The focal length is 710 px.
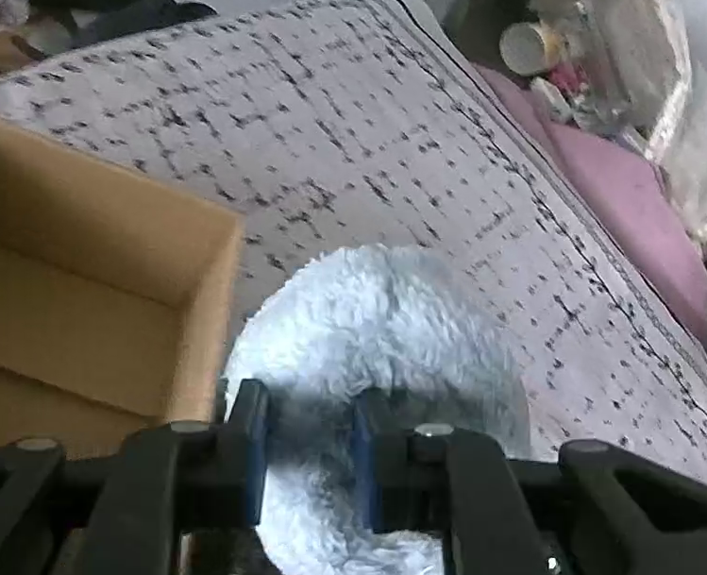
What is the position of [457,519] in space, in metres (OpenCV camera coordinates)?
(0.012, 0.028, 0.080)

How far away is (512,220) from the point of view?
1.864ft

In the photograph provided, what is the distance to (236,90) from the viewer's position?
490 millimetres

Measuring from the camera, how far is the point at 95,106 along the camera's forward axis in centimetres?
42.3

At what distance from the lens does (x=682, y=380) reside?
58.0 centimetres

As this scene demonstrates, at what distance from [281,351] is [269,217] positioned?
0.315 metres

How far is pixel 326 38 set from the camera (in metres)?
0.572

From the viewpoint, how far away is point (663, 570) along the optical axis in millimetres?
65

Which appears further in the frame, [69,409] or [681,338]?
[681,338]

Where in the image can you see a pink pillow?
(615,186)

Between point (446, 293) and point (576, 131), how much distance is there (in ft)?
2.047

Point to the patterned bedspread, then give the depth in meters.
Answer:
(323, 158), 0.504 meters

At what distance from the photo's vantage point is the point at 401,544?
156 millimetres

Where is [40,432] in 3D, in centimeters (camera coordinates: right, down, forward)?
(-15.2, 7.4, 31.6)

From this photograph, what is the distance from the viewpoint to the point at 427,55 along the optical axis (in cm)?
62.9

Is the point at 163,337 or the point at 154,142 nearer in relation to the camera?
the point at 163,337

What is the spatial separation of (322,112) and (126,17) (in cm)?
69.0

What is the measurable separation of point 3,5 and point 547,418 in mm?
951

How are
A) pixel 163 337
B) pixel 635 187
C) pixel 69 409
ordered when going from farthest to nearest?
pixel 635 187, pixel 163 337, pixel 69 409
